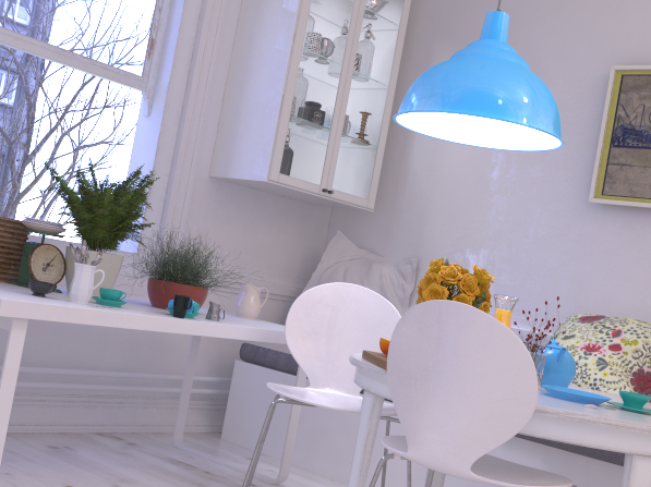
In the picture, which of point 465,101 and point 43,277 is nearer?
point 465,101

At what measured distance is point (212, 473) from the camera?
12.7 ft

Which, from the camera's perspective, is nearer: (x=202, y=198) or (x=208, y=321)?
(x=208, y=321)

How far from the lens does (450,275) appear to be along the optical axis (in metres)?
2.90

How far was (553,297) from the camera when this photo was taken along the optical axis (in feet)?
14.6

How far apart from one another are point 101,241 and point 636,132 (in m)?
2.34

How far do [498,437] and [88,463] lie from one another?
6.28 ft

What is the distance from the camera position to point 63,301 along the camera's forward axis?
314 cm

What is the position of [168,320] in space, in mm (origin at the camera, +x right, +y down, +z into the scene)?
(-529, 261, 3254)

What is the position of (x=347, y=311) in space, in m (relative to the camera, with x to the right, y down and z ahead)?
(0.08, 0.25, 3.56)

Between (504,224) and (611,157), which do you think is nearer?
(611,157)

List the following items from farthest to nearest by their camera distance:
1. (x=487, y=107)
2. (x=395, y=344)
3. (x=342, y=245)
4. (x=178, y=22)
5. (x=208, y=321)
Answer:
(x=342, y=245)
(x=178, y=22)
(x=208, y=321)
(x=487, y=107)
(x=395, y=344)

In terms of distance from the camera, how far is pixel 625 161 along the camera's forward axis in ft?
14.0

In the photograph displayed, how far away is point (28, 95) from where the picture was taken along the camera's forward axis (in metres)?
5.76

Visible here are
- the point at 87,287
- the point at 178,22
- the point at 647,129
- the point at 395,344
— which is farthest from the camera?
the point at 178,22

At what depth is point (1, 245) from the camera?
139 inches

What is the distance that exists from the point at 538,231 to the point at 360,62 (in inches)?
47.7

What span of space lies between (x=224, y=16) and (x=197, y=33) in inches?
6.3

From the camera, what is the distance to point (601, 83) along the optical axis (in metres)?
4.46

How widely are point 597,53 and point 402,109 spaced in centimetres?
175

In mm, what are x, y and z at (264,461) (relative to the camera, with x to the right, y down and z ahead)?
(-271, 968, 4294)

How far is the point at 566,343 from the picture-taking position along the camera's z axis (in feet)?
13.0

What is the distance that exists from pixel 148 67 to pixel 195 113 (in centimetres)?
30
